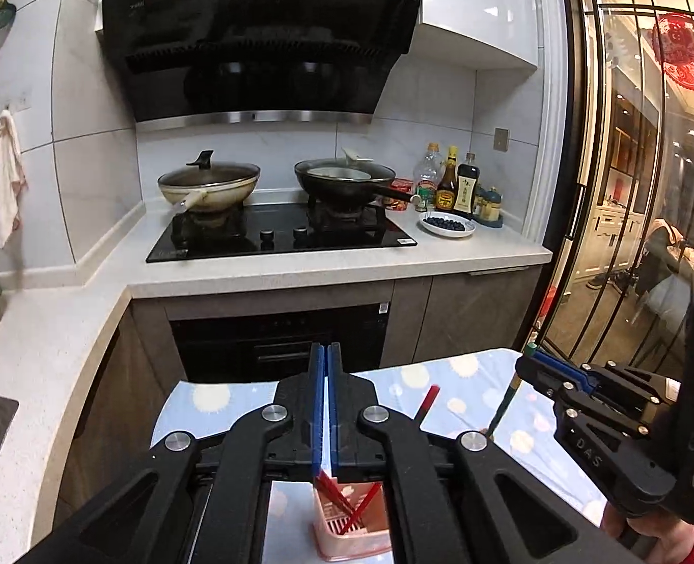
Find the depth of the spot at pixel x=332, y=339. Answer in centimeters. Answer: roughly 87.1 centimeters
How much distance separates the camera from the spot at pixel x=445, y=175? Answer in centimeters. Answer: roughly 116.7 centimeters
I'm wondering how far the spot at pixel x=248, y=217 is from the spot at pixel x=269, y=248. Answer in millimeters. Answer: roughly 276 millimeters
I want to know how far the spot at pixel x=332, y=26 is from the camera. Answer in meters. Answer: roughly 0.642 meters
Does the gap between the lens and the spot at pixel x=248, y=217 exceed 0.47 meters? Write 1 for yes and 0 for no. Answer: 1
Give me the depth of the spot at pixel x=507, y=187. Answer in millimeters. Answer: roughly 1134 millimeters
